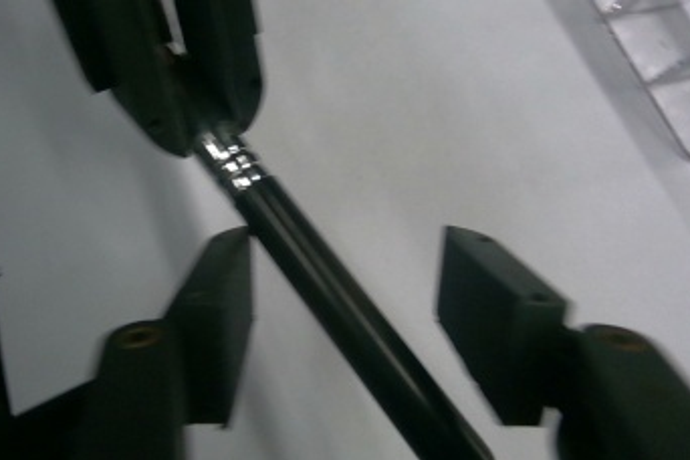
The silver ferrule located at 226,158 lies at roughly 9.8 centimeters from the camera.
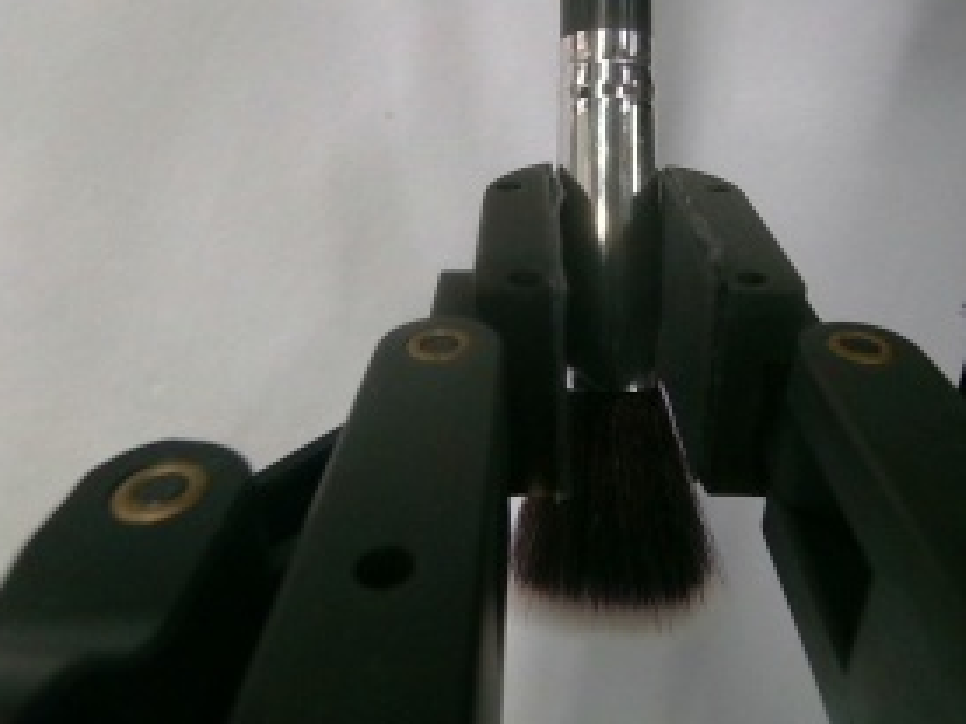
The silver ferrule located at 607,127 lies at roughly 9.0 centimeters from the camera.
